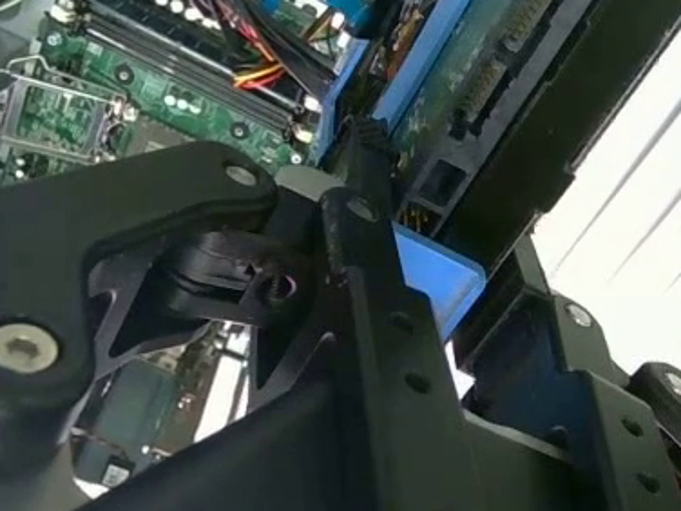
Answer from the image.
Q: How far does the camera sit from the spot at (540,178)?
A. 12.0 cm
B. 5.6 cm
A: A.
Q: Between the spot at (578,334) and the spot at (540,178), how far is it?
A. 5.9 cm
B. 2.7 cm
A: B.
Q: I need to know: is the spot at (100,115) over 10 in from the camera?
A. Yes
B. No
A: A.
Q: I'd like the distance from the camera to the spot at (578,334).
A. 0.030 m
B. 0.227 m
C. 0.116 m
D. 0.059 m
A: C.
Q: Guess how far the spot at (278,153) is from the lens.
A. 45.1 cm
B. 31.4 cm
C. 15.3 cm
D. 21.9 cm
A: A.
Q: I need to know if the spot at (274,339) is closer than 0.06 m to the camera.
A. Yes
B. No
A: B.
